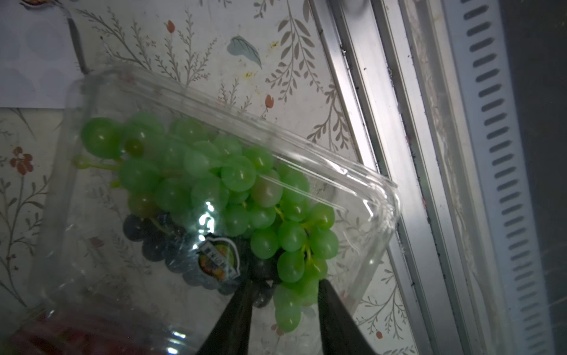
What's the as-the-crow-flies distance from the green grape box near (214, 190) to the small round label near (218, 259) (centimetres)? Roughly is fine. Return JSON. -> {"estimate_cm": 5}
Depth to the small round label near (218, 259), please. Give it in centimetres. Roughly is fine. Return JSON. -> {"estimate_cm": 12}
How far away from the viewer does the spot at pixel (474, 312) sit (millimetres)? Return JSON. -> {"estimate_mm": 193}
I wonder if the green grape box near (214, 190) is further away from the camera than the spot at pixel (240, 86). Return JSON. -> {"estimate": false}
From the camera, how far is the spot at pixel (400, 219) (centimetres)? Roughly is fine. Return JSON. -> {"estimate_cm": 18}
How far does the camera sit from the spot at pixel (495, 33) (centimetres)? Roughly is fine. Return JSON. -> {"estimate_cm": 15}
